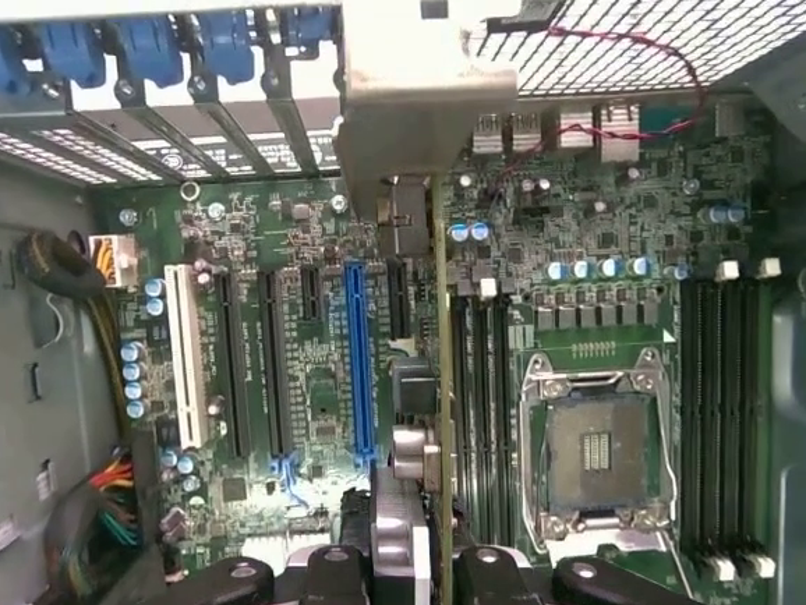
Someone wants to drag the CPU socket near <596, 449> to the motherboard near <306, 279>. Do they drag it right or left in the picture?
Left.
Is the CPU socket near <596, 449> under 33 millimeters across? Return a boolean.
False
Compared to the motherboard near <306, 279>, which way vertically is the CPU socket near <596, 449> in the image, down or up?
Down.
